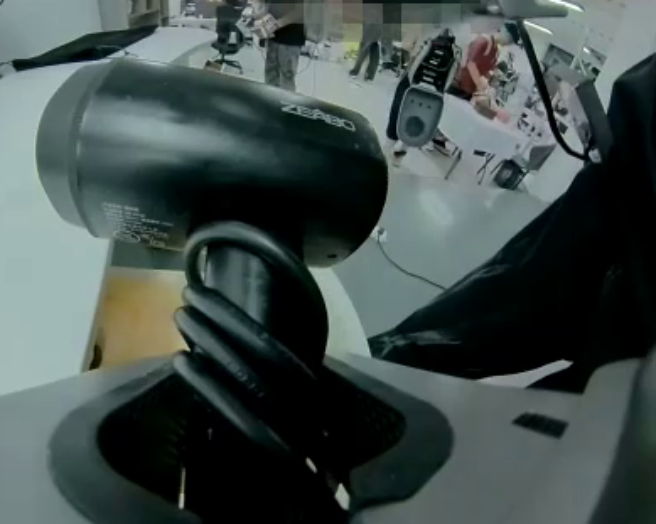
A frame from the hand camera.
Of the barrel at <213, 171> and the spot at <422, 174>, which sits deeper in the scene? The spot at <422, 174>.
